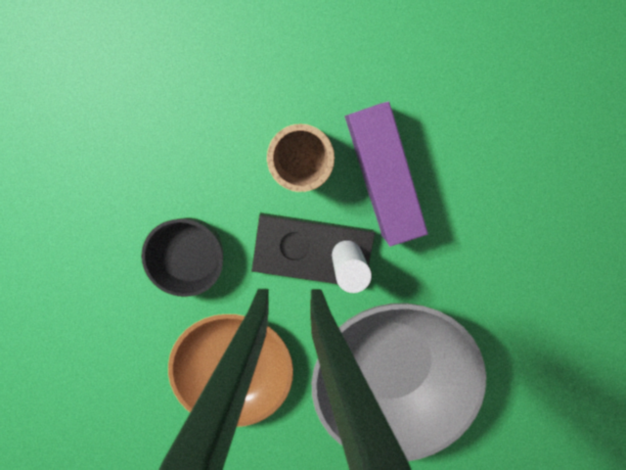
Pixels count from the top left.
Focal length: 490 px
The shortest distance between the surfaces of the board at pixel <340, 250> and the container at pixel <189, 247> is 2 cm.
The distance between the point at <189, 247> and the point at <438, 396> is 20 cm.
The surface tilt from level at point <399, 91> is 0°.
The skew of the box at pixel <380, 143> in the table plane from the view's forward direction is 15°.
